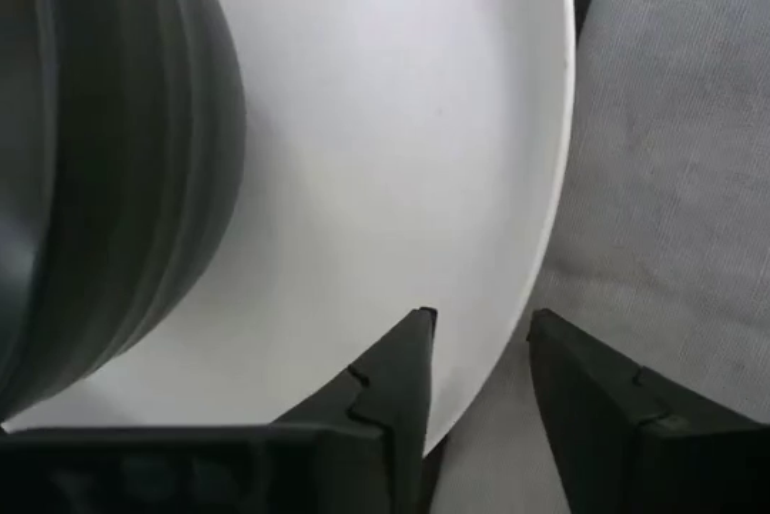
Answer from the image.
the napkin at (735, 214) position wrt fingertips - right: 5.4 cm / up: 2.8 cm / forward: 0.5 cm
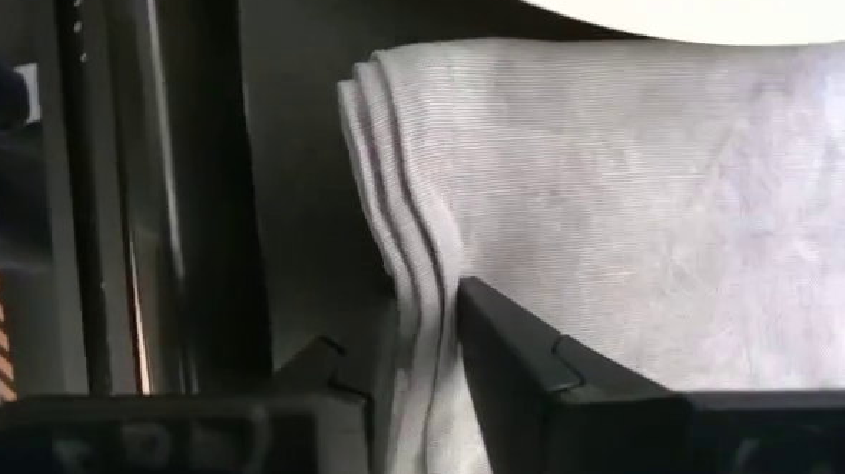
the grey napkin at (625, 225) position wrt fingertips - right: 4.6 cm / up: 1.6 cm / forward: 1.1 cm
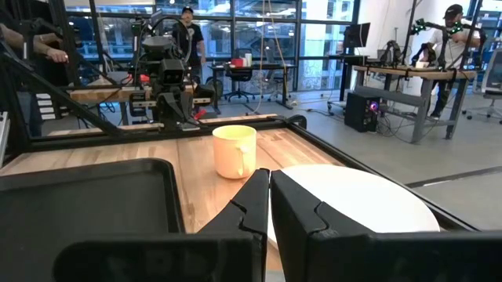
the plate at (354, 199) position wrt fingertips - right: 16.8 cm / down: 19.2 cm / forward: 27.8 cm
